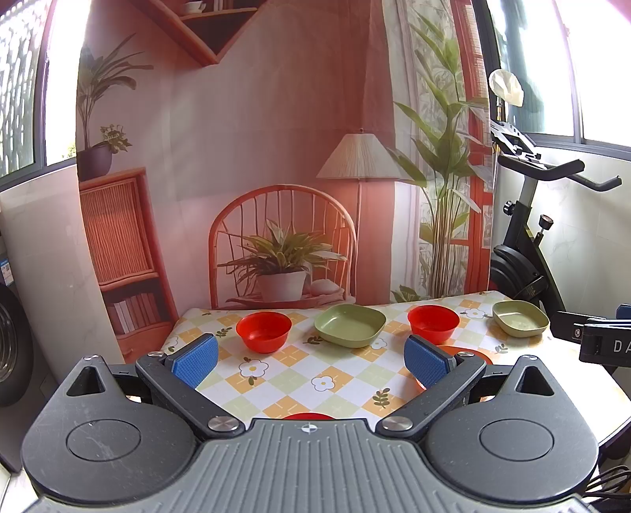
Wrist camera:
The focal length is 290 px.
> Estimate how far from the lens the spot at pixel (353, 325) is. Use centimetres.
The camera is separated from the spot at pixel (353, 325) by 68.2 centimetres.
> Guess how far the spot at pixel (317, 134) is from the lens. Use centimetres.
The spot at pixel (317, 134) lies at roughly 70.0 centimetres from the camera.
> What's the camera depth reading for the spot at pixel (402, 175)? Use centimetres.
From where the picture was taken, the spot at pixel (402, 175) is about 78.9 centimetres away.
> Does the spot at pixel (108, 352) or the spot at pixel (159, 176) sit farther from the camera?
Seen from the camera, of the spot at pixel (108, 352) and the spot at pixel (159, 176) the further one is the spot at pixel (108, 352).
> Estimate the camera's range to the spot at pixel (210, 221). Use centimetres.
In camera coordinates, the spot at pixel (210, 221) has a depth of 72.4 centimetres.
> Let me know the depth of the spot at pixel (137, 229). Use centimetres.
Judging by eye, the spot at pixel (137, 229) is 68.0 centimetres from the camera.
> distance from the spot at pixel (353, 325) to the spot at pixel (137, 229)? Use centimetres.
The straight-line distance between the spot at pixel (353, 325) and the spot at pixel (137, 229) is 60.5 centimetres.
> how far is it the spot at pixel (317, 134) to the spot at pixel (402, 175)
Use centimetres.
The distance separating the spot at pixel (317, 134) and the spot at pixel (402, 175) is roughly 27.1 centimetres.
